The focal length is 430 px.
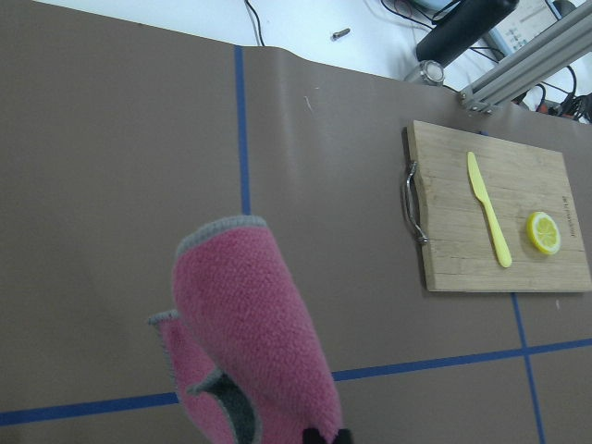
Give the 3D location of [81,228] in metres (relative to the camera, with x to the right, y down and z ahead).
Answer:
(-0.197, 0.004, 0.395)

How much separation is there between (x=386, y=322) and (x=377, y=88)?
0.33 m

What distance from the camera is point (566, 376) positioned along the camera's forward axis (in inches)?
25.09

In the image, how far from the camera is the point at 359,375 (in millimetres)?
484

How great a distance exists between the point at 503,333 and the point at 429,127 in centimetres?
30.9

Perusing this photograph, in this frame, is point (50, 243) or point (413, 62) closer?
point (50, 243)

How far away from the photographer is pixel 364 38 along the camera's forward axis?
782 mm

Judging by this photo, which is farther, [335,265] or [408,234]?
[408,234]

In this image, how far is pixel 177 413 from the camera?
391 millimetres

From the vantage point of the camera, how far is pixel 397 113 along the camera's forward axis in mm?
615

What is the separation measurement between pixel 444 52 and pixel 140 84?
572 mm

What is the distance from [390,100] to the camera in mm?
617

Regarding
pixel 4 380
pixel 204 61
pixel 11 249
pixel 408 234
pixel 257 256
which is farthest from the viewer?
pixel 408 234

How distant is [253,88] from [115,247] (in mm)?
249

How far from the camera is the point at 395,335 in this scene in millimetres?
519

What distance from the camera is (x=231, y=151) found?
0.48 metres

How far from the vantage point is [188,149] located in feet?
1.52

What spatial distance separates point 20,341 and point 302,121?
1.228 feet

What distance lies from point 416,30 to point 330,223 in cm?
54.0

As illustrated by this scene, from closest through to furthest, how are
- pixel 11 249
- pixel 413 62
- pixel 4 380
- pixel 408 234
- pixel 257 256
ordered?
pixel 257 256, pixel 4 380, pixel 11 249, pixel 408 234, pixel 413 62

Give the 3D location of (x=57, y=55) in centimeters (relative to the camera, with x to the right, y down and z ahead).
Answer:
(-23.7, -16.8, 42.6)

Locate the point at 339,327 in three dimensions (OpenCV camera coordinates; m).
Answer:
(0.048, 0.117, 0.488)

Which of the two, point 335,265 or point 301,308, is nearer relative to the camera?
point 301,308
